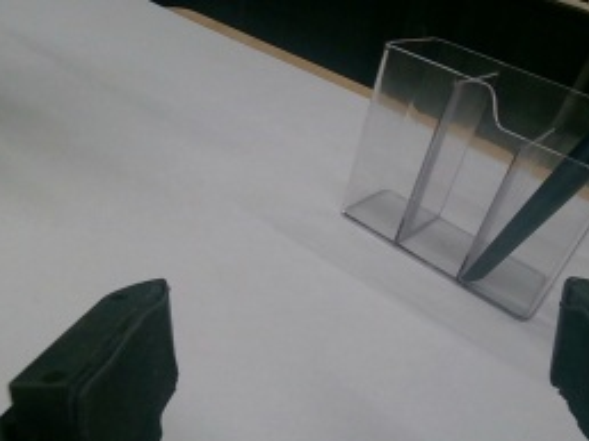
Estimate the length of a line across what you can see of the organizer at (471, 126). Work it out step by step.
Physical span ≈ 12.5 cm
Edges: (372, 96), (588, 229)
Span in the image = sqrt((588 - 372)^2 + (229 - 96)^2) = 254 px
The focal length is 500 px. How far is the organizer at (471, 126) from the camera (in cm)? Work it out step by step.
Distance from the camera = focal length * physical span / span in the image = 500 * 12.5 / 254 = 24.6 cm
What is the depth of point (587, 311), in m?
0.086
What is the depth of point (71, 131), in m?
0.318
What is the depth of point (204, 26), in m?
0.599
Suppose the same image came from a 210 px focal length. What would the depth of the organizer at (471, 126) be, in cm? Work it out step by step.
Distance from the camera = focal length * physical span / span in the image = 210 * 12.5 / 254 = 10.3 cm
